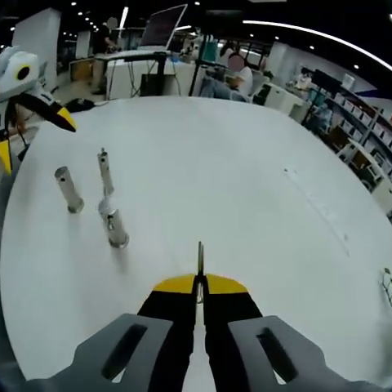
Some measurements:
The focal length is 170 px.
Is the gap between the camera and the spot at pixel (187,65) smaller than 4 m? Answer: Yes
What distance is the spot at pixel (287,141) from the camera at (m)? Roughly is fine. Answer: 0.52 m
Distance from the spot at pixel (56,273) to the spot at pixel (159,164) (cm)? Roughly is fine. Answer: 23 cm
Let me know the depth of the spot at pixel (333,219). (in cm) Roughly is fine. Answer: 30 cm
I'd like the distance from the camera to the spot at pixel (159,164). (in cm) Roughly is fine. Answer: 29 cm
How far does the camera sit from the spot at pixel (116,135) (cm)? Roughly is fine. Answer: 33 cm
